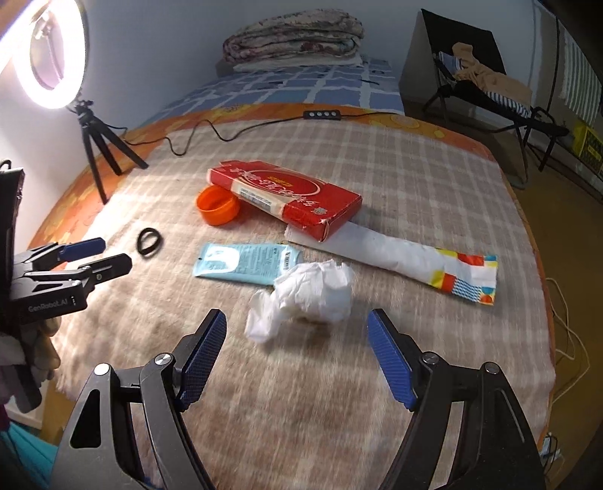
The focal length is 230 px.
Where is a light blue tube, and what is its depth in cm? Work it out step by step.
Position in the image: (244, 262)
Endpoints: (247, 243), (247, 282)
Size in the image = 282 - 243 = 39 px
Real size ≈ 3.5 cm
Distance from the camera = focal length × real size / size in the image = 230 × 3.5 / 39 = 20.6 cm
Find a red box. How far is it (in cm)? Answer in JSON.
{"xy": [317, 206], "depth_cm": 18.3}
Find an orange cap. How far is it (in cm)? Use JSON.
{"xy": [225, 208], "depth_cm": 22.4}
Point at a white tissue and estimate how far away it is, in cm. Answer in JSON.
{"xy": [315, 291], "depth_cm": 14.0}
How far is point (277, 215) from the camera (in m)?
0.187
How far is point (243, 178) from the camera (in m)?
0.206
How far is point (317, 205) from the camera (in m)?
0.186
